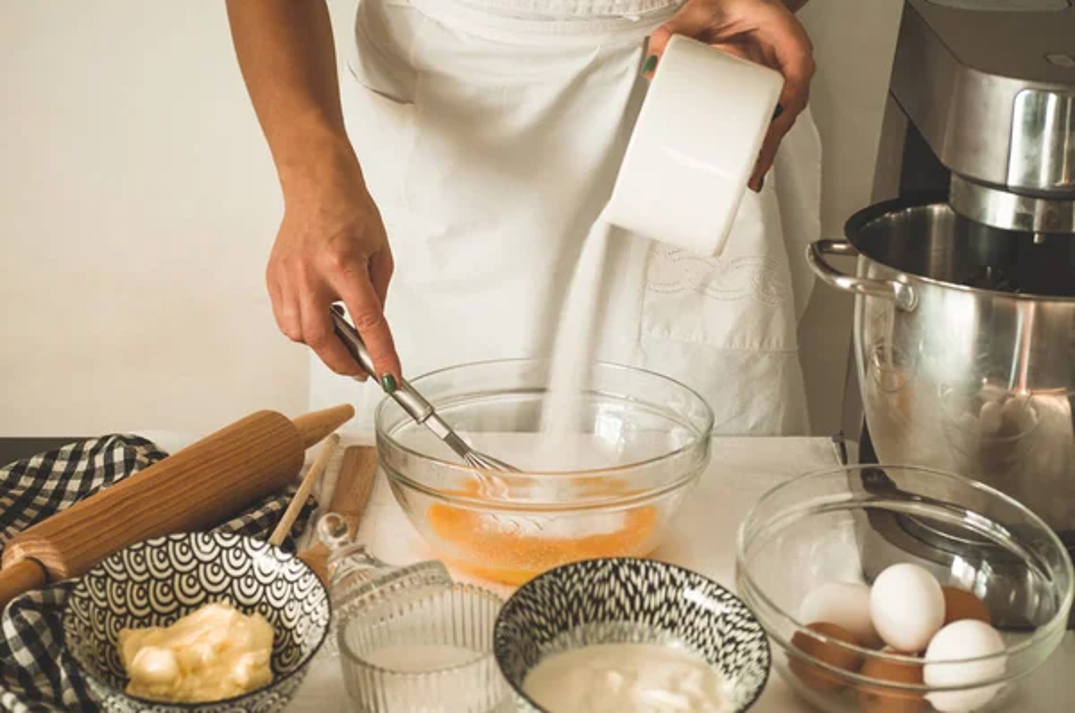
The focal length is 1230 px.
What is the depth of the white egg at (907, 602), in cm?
72.9
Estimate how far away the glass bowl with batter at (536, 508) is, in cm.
87.3
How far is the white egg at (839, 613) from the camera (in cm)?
76.0
